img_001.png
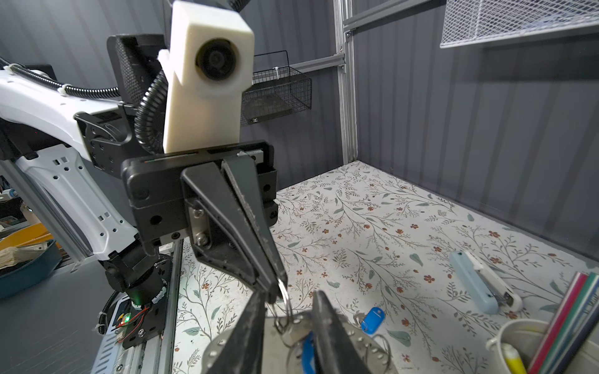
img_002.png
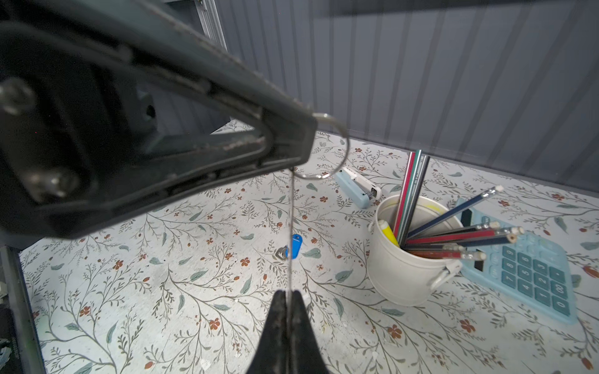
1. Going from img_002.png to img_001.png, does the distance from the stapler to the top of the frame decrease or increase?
increase
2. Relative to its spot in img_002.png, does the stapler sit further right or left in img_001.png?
right
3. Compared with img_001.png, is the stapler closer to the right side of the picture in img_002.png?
no
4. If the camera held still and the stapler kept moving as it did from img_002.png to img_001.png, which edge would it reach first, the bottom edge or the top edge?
the bottom edge
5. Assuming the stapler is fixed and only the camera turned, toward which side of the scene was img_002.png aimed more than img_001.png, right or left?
right
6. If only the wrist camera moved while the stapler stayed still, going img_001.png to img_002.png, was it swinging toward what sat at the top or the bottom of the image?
the bottom
